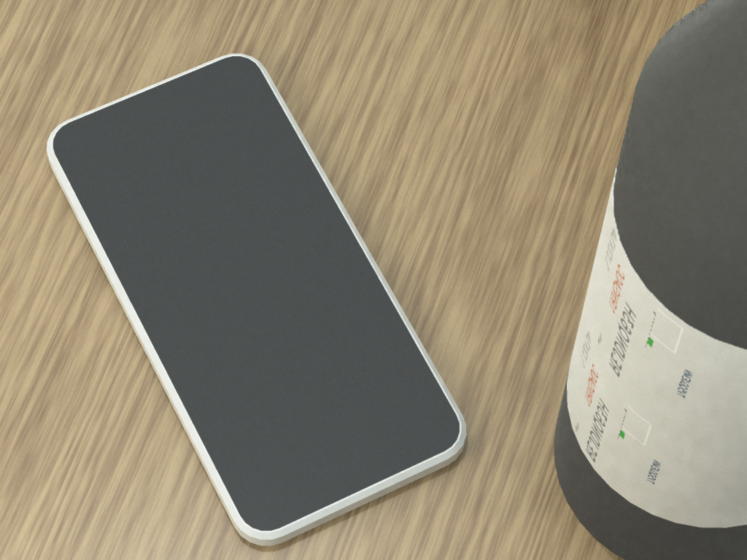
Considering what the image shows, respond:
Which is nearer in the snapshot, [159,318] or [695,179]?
[695,179]

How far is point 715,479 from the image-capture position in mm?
588

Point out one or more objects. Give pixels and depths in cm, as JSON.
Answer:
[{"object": "phone", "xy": [255, 299], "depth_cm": 68.2}]

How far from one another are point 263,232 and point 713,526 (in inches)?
6.48

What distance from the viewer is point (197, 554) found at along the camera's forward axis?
0.654 m

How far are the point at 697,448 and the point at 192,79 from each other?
0.221 m

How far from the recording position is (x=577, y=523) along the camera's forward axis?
2.169 feet

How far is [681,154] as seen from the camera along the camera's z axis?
0.488m

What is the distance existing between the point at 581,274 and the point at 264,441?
0.111 meters

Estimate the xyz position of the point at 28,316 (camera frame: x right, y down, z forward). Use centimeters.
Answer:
(-10.2, 1.1, 68.7)

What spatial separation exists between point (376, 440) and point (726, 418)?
13.7 cm

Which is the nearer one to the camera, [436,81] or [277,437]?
[277,437]

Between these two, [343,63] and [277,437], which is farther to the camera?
[343,63]

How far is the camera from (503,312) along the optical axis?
0.691 meters

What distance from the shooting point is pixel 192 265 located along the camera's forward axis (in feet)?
2.251

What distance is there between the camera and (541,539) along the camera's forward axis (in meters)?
0.659

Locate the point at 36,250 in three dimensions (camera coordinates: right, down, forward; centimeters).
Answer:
(-10.1, -0.9, 69.7)

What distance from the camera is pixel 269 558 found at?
654 mm
